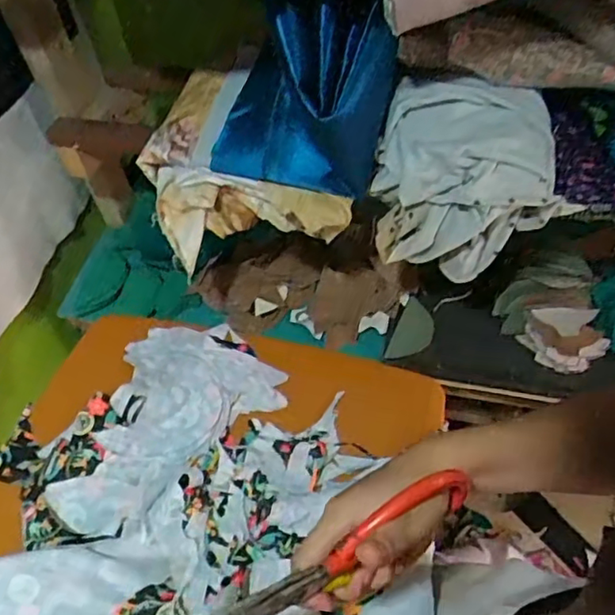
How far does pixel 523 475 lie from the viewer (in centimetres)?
40.8

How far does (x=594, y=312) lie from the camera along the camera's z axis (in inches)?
31.45

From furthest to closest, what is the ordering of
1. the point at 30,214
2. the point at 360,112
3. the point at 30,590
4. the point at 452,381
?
the point at 30,214
the point at 452,381
the point at 360,112
the point at 30,590

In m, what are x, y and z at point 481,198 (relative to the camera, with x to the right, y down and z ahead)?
(0.173, -0.109, 0.597)

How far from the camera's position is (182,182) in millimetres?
689

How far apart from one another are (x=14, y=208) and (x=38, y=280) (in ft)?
0.437

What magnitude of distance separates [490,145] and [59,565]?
22.80 inches

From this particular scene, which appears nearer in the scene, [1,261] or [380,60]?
[380,60]

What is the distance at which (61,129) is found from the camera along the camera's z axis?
0.795 meters

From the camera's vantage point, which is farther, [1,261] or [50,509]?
[1,261]

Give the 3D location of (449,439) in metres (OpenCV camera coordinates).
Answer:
(0.096, 0.089, 0.402)

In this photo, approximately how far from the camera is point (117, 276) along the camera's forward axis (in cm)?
96.6

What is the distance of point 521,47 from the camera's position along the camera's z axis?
0.585 m

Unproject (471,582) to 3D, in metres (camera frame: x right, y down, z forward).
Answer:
(0.166, 0.280, 0.606)

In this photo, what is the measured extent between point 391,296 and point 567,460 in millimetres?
475

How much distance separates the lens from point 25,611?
0.567 m

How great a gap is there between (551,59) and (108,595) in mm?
671

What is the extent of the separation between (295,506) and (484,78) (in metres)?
0.475

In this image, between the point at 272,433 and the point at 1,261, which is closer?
the point at 272,433

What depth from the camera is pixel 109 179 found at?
895mm

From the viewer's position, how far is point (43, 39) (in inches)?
29.68

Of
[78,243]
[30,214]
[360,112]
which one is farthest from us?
[78,243]

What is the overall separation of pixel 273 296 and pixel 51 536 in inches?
17.61
